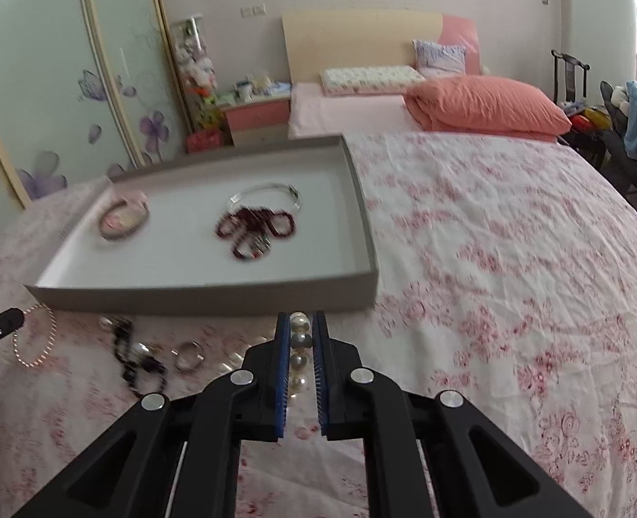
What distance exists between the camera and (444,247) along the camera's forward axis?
0.690 ft

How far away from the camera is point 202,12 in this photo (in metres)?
1.396

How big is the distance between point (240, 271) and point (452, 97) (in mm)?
1067

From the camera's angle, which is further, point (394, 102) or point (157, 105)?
point (157, 105)

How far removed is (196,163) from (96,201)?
0.493 ft

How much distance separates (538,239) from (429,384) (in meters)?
0.175

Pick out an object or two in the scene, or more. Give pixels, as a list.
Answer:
- white pearl bracelet [299, 346]

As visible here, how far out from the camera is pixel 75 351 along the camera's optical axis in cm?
16.3

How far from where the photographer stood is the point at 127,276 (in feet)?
0.715

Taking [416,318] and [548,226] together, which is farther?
[548,226]

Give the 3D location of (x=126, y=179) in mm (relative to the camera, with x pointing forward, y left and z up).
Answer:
(319, 259, 106)

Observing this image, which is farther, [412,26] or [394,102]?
[412,26]

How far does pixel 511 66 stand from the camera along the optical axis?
5.454 feet

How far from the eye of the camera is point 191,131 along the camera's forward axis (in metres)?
2.040

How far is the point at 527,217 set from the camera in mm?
226

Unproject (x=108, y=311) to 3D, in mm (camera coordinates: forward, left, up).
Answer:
(186, 168, -44)

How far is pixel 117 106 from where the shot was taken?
1111 mm

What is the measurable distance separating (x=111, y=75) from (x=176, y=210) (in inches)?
58.24
